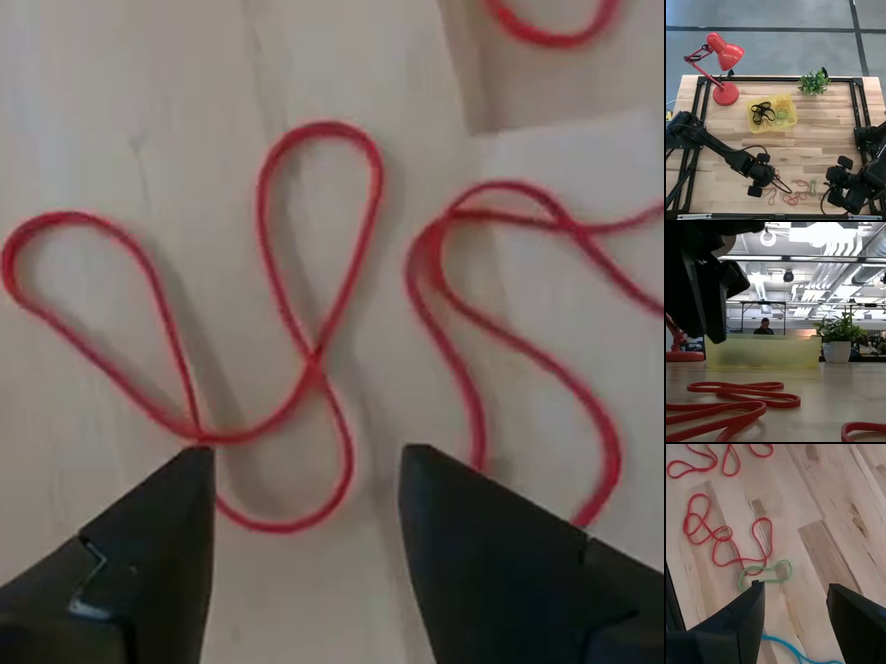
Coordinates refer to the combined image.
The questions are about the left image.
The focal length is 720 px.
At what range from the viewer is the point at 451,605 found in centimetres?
8.6

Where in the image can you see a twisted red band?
[314, 358]

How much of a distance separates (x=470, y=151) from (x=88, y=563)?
0.13 metres

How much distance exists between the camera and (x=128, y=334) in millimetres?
147

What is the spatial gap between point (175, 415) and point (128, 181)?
51 mm

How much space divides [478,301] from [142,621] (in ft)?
0.38

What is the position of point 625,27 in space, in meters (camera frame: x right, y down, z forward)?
(0.067, -0.070, 0.173)

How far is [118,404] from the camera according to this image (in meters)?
0.14

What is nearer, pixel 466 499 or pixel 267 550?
pixel 466 499

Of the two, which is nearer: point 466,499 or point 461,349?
point 466,499

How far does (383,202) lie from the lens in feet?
0.52

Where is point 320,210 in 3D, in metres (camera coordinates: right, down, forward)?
(-0.003, -0.026, 0.157)

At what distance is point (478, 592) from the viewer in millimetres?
80

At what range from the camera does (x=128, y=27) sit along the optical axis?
15.4 cm

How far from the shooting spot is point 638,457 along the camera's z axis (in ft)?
0.54

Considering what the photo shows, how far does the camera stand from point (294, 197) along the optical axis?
6.15 inches

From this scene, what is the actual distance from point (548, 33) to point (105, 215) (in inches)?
4.25
